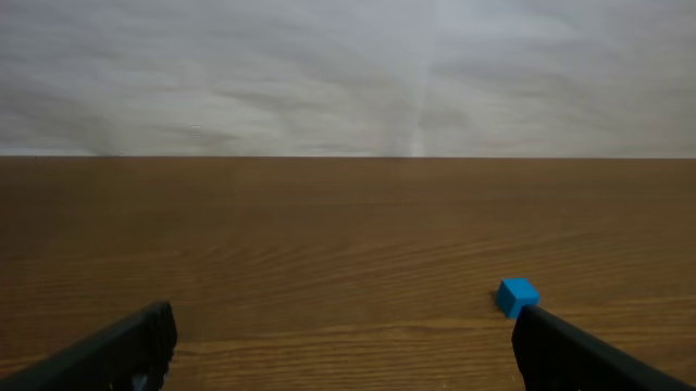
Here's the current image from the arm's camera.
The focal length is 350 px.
The along-axis distance from the fingertips to the blue cube works out to 0.199 m.
Measured sideways from the fingers, the position of the blue cube is 0.159 m to the right.
